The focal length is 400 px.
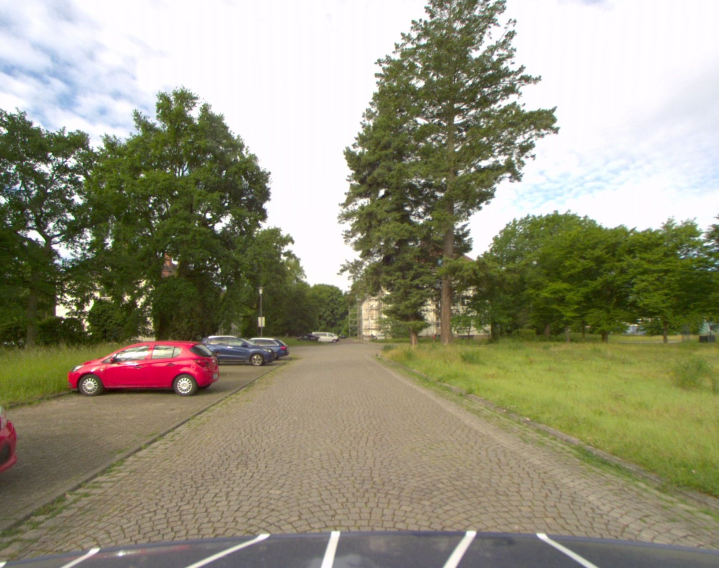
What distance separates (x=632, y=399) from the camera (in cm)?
913

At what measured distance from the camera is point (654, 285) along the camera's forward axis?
105ft

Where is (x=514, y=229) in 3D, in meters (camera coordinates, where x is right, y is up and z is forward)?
(21.53, 7.32, 59.24)

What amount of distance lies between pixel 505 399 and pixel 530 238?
2181 inches

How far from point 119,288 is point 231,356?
19.0 m

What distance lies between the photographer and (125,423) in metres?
7.49

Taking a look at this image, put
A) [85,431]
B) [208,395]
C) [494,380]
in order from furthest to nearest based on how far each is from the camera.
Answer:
1. [494,380]
2. [208,395]
3. [85,431]

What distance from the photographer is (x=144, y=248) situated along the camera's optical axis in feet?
130

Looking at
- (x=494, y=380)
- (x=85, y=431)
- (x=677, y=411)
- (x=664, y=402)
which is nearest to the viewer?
(x=85, y=431)

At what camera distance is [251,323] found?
77987 mm

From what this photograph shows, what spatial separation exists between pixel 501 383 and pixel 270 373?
1002 centimetres

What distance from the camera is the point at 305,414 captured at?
8.00m

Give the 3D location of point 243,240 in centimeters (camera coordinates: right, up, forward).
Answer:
(-1188, 427, 4077)

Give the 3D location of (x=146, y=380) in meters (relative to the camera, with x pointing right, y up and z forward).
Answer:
(-5.66, -2.55, 10.06)

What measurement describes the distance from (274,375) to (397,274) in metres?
18.3

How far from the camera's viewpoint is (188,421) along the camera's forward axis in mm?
7723

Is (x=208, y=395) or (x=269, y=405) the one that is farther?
(x=208, y=395)

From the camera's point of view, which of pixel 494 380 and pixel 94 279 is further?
pixel 94 279

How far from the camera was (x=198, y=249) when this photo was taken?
3649 centimetres

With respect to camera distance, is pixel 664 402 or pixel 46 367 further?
pixel 46 367

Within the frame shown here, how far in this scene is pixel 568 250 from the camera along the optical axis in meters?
39.0

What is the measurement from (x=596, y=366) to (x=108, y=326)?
5645 cm

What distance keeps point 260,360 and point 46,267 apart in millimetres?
18107
